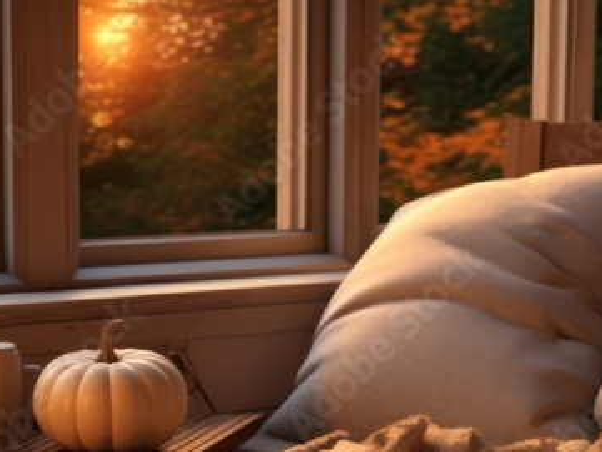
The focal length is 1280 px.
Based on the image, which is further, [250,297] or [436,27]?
[436,27]

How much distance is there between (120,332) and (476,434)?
0.62 meters

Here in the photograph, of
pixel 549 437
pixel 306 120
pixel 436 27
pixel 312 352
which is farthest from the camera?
pixel 436 27

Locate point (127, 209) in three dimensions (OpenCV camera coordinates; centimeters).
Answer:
(-45, -4, 332)

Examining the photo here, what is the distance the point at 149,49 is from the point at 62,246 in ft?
5.01

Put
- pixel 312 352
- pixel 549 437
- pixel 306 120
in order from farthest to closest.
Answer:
1. pixel 306 120
2. pixel 312 352
3. pixel 549 437

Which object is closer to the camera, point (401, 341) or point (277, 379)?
point (401, 341)

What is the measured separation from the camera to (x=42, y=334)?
71.3 inches

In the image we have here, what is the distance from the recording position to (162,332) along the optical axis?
1.92m

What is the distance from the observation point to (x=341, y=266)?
2.23 metres

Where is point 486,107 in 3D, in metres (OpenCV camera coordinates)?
(0.57, -0.37, 4.09)

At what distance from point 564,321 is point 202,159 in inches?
76.0

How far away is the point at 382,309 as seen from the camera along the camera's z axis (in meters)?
1.74

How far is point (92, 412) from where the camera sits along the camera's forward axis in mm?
1560

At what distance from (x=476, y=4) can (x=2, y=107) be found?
7.95ft

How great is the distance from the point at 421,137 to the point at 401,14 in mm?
396

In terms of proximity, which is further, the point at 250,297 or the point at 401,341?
the point at 250,297

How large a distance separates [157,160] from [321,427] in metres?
1.75

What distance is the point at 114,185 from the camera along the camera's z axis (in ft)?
10.9

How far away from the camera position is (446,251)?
1.75 m

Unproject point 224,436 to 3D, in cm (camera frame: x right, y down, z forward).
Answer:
(-10, 28, 169)

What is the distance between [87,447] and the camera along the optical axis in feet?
5.20

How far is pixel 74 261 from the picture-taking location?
1.95m
